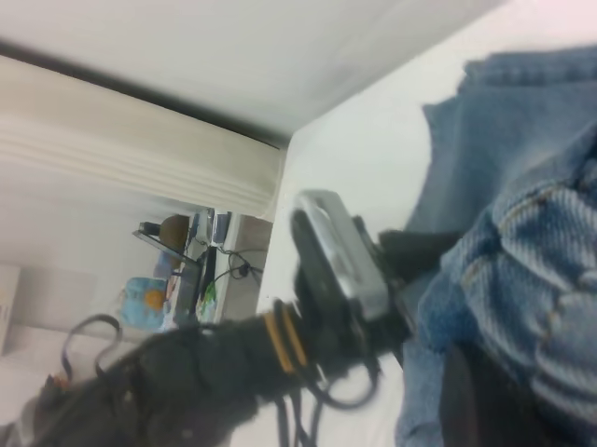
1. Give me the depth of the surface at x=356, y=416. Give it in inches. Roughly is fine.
Looks like 22 in.
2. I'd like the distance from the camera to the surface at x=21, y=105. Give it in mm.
About 844 mm.
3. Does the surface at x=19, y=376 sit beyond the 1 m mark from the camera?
yep
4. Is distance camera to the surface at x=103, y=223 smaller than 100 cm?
nope
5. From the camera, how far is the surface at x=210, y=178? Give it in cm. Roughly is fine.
Approximately 97 cm.
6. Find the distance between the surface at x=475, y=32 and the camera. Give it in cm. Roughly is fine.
That's 51 cm.
